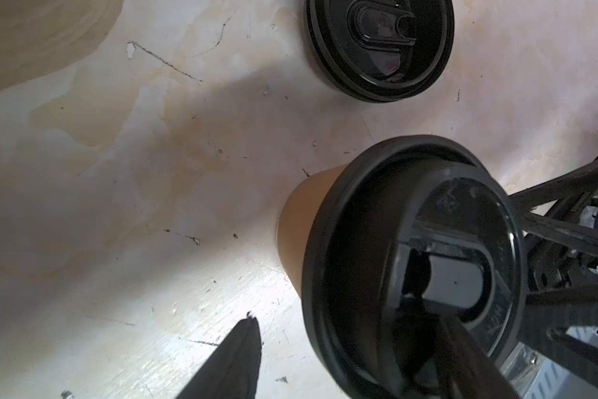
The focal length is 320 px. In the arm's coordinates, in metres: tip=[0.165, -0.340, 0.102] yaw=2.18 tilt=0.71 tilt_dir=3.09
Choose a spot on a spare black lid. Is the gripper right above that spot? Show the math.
Spare black lid: at (379, 17)
Where the gripper would land: (343, 338)
Gap right in the image ≈ 0.062 m
Gap up in the image ≈ 0.138 m
Image right, in the arm's axes = (cos(yaw), sin(yaw)) = (cos(2.18), sin(2.18)) = (-0.572, 0.820)
Image up, in the arm's axes = (-sin(yaw), cos(yaw)) = (-0.820, -0.572)
Move = gap right · image right + gap up · image up = 0.062 · (-0.572, 0.820) + 0.138 · (-0.820, -0.572) = (-0.149, -0.028) m
New position = tip + move = (0.165, -0.340) + (-0.149, -0.028) = (0.016, -0.368) m
Length of the move = √((-0.149)² + (-0.028)²) = 0.152 m
Lined up (within 0.02 m)? 0.152 ≥ 0.02, so no
